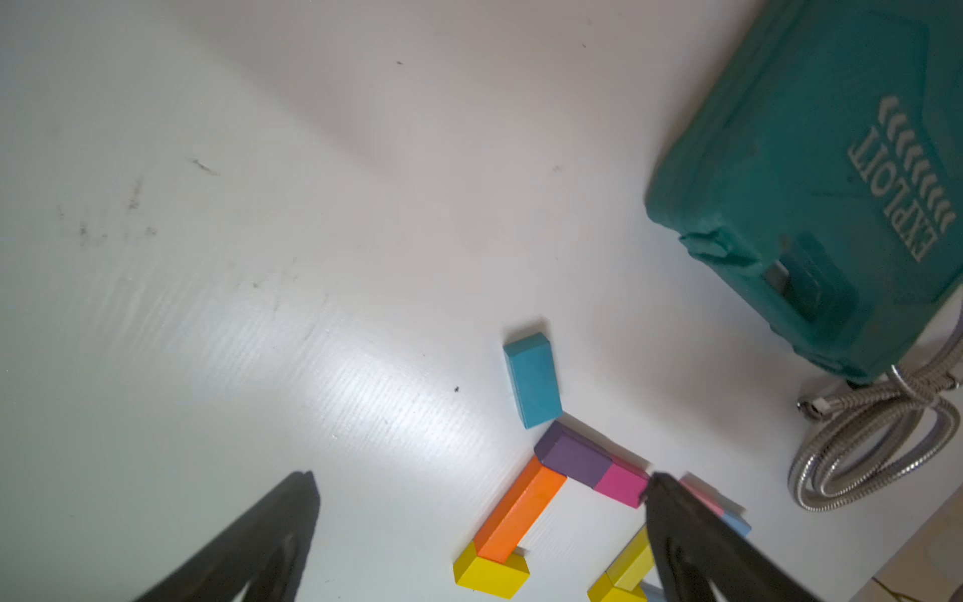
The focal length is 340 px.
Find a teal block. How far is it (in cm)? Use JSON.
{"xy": [529, 352], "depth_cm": 21.9}
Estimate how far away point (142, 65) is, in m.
0.14
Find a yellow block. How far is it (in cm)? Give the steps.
Location: (479, 573)
Opposite edges: (456, 560), (525, 580)
Size in pixels = √((525 - 456)² + (580 - 560)²) = 72 px
Physical size ≈ 6.3 cm
Distance = focal length × physical size / size in pixels = 340 × 6.3 / 72 = 29.8 cm
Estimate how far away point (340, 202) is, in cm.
17.8
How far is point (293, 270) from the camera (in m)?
0.18
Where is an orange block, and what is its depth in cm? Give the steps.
Location: (519, 508)
Opposite edges: (483, 558), (549, 468)
Size in pixels = √((549 - 483)² + (558 - 468)²) = 112 px
Physical size ≈ 8.9 cm
Distance = focal length × physical size / size in pixels = 340 × 8.9 / 112 = 27.0 cm
